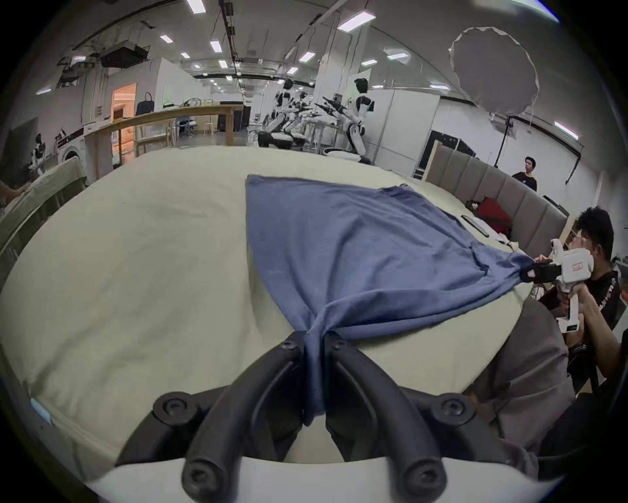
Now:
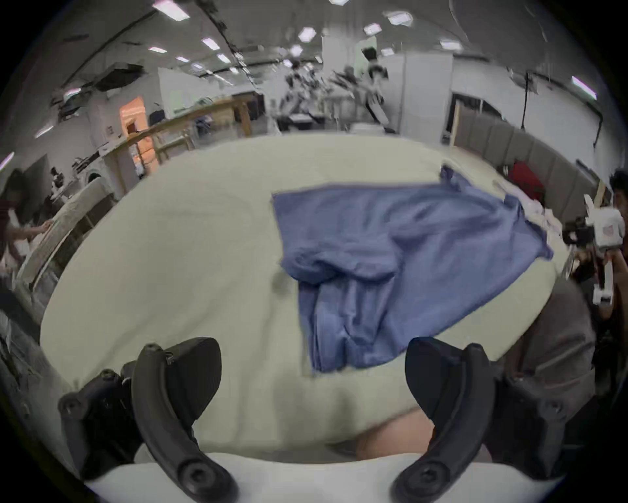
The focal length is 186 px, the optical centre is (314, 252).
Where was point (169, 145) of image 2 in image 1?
[150, 139]
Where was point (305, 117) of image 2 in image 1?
[286, 136]
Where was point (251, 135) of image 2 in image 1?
[231, 145]
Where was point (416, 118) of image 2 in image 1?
[393, 151]
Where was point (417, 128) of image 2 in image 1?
[392, 162]
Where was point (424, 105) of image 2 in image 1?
[402, 140]
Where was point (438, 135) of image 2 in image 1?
[412, 169]
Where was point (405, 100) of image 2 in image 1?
[385, 134]
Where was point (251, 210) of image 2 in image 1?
[216, 215]
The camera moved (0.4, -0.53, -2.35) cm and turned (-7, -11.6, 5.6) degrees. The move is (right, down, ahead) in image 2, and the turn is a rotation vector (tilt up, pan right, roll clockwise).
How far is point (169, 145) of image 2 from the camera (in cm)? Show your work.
In image 1: (150, 139)
Lens distortion: too large to triangulate
Depth by eye ≈ 187.3 cm
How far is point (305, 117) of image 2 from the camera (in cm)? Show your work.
In image 1: (286, 136)
Lens distortion: too large to triangulate
Depth by eye ≈ 302.3 cm
